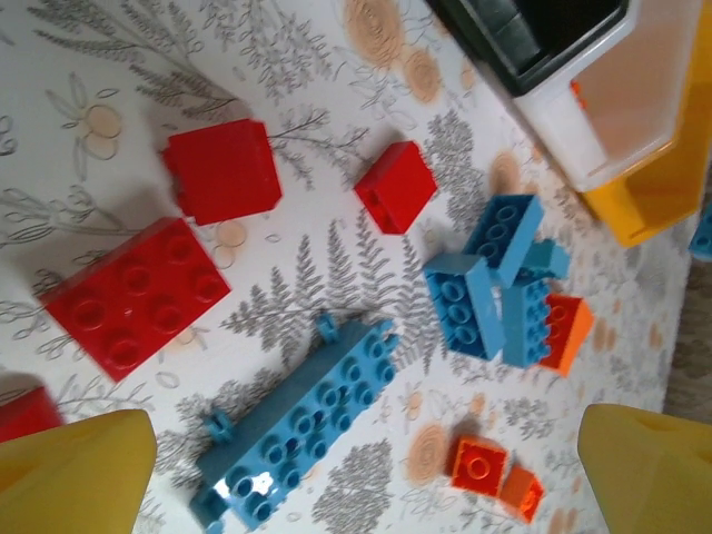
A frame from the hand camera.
Operator: To get closer to the long blue lego at pixel (458, 280), which way should the gripper slide sideways in the camera's view, right or left?
Robot: Right
Operator: With the camera turning rightward, would whatever is at the centre of the current view leave the shot later or earlier than the long blue brick at pixel (505, 230)?
Robot: Earlier
Operator: Of the gripper's right or left sides in the wrist camera view, which one lacks the long blue lego at pixel (458, 280)?
Robot: Left
Operator: Does the left side of the frame lie nearer to the long blue brick at pixel (505, 230) than the right side does?
Robot: No
Operator: Quick one, camera's view: which side of the small orange brick at pixel (481, 458) is closer to the gripper, left or right?
Robot: Left
